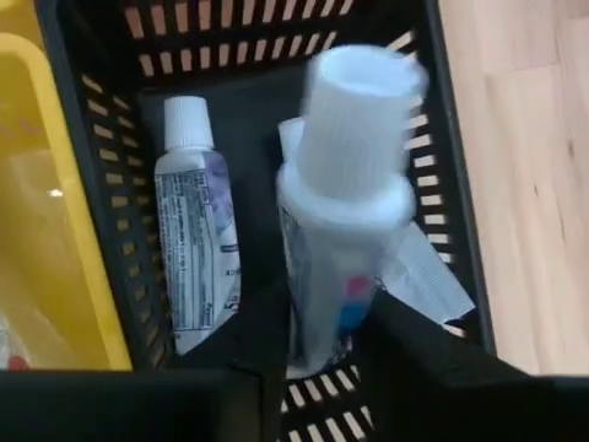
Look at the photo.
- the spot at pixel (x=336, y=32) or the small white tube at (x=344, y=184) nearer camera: The small white tube at (x=344, y=184)
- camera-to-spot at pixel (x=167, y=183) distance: 14 centimeters
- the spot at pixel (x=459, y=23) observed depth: 19 centimeters
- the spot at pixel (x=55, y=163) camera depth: 10 centimeters
